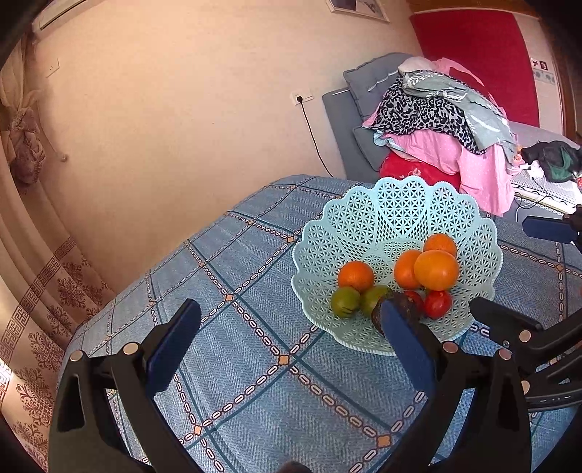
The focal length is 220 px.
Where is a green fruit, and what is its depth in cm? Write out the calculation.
Location: (344, 301)
Opposite edges: (334, 314), (354, 289)
Apparent span = √((354 − 334)² + (314 − 289)²) = 32 px
True span ≈ 2.9 cm
Depth = focal length × true span / apparent span = 220 × 2.9 / 32 = 19.9 cm
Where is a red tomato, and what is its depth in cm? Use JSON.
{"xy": [439, 301], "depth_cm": 15.4}
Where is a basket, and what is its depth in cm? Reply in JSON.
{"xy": [370, 225], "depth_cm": 27.9}
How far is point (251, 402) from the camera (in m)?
0.173
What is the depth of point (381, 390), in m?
0.146
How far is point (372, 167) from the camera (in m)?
1.425
